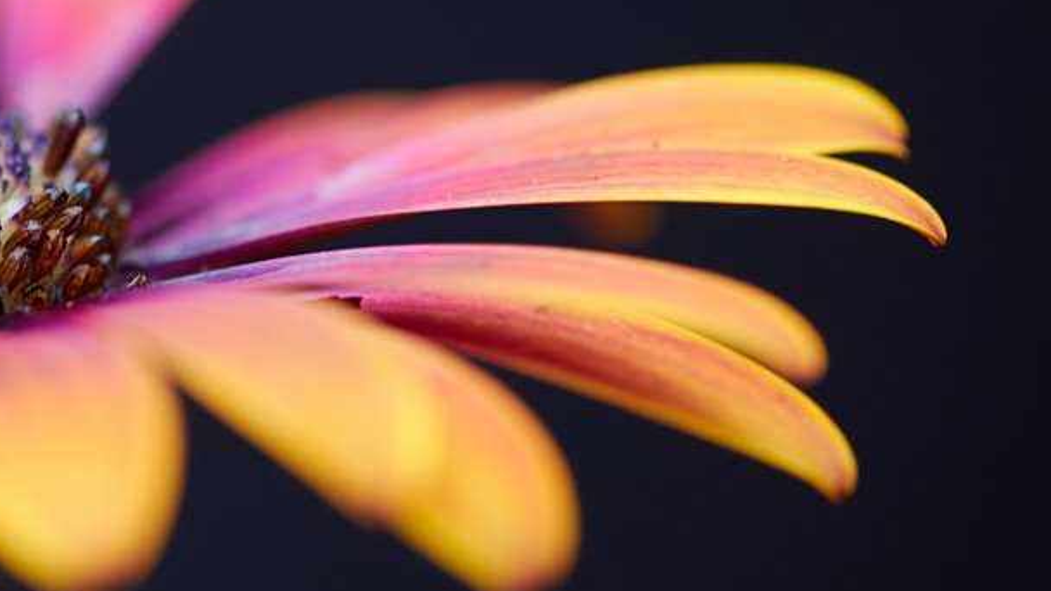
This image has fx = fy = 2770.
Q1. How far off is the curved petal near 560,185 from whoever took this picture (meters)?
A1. 0.088m

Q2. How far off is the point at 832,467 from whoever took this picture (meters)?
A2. 0.077m

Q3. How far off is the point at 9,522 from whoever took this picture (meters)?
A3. 0.066m

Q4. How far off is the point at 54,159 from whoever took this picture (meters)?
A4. 0.110m

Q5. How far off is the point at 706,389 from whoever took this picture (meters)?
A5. 0.080m

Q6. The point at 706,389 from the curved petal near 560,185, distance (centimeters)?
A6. 1.1cm

